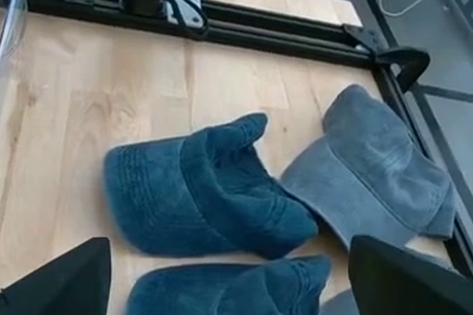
Input: how far do I still have to push forward to be even with the grey hat near (x=362, y=176)
Use millimetres. Just the number.
Output: 360
Input: Do I correct left or right to get aligned with the stitched brim near (x=318, y=181)?
Output: right
Input: quick check: the grey hat near (x=362, y=176) left or right of the tool tip
Output: right
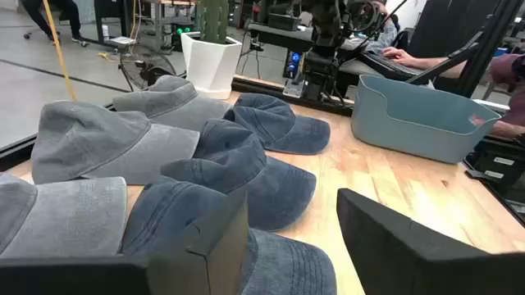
Input: how far do I still have to push forward to be even with the grey hat near (x=97, y=142)
Use millimetres. Just the number.
Output: 221
Input: Do I correct left or right to get aligned with the grey cap near (x=177, y=107)?
Output: left
Input: quick check: the grey hat near (x=97, y=142) left or right of the tool tip
Output: left
